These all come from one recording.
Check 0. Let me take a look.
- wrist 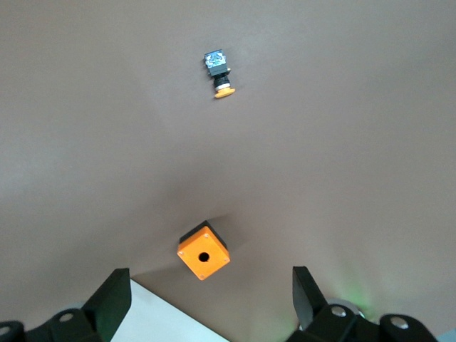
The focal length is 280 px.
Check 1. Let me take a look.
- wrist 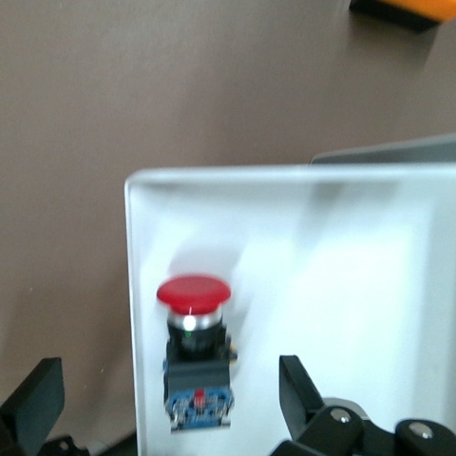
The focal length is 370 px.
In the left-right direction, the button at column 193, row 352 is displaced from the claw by 1 cm right.
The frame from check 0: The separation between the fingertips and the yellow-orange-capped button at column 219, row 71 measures 41 cm.
